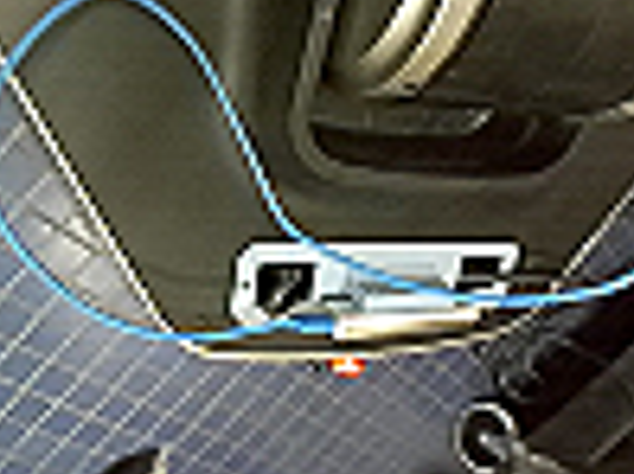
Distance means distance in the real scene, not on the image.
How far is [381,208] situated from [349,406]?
2.138 ft

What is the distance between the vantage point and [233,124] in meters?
0.29

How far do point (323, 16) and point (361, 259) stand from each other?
0.520 feet

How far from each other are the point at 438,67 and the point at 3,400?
0.64 meters

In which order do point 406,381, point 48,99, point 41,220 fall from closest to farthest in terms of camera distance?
point 48,99 < point 41,220 < point 406,381

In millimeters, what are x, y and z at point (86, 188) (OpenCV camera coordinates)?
(-117, -25, 278)

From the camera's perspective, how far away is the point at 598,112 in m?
0.33

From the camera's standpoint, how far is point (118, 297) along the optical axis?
2.217 ft

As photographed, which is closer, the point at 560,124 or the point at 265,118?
the point at 265,118

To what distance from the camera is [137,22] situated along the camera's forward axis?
261 millimetres

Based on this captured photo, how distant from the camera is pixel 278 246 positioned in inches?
13.40

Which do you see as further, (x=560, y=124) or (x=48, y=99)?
(x=560, y=124)

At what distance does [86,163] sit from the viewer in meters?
0.27

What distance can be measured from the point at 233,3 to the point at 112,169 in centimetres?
10.2

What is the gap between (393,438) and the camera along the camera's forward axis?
3.431 feet

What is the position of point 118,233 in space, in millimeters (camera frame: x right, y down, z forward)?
(-106, -2, 294)

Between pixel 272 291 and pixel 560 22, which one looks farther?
pixel 272 291

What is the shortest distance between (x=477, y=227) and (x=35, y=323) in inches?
19.77

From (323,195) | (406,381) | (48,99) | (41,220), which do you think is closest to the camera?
(48,99)

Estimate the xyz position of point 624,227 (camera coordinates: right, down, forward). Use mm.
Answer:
(541, -16, 1090)

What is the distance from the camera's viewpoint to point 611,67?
292 mm

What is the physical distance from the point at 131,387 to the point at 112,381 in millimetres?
30

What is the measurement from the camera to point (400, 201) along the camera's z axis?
37.4 centimetres
